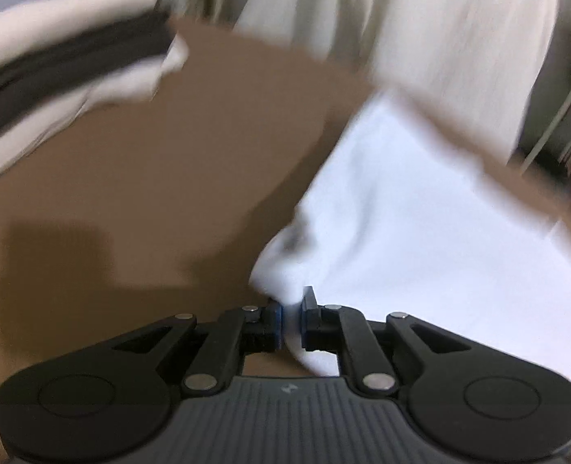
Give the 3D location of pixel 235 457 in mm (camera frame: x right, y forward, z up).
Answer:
(-9, 42, -39)

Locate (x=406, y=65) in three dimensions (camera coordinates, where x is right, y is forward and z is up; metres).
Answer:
(0.258, 0.545, 0.358)

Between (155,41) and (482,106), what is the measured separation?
2.162 ft

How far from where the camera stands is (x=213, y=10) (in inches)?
29.25

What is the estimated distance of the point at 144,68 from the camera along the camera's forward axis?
0.975 ft

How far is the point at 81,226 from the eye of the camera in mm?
216

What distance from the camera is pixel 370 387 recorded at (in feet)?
0.193

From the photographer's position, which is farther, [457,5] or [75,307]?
[457,5]

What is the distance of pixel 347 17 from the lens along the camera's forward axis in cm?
52.9

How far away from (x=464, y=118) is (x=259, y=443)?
0.742 metres

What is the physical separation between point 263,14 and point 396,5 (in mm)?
323

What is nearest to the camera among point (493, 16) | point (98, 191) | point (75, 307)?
point (75, 307)

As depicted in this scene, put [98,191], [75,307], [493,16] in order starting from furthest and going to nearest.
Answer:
[493,16]
[98,191]
[75,307]

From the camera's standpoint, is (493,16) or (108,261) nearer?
(108,261)

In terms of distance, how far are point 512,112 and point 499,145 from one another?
0.093m

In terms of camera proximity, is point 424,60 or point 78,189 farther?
point 424,60

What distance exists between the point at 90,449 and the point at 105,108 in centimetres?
39.2

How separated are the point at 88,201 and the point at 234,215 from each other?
0.136 m

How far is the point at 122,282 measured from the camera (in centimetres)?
19.7

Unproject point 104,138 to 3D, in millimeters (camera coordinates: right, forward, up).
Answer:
(-200, 284, 105)

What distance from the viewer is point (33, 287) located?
170mm

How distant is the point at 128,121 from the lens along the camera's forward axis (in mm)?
308

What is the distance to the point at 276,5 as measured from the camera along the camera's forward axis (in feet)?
1.920
